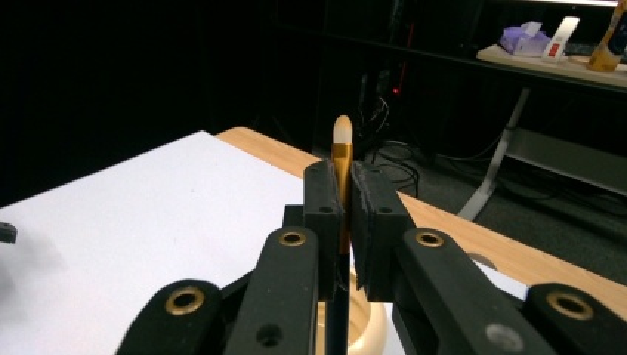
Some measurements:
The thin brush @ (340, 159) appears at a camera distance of 4.5 in.
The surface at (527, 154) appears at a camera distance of 57.2 in.
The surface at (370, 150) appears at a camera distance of 76.0 in.
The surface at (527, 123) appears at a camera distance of 58.2 in.
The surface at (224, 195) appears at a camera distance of 18.9 in.
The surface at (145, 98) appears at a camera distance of 45.2 in.
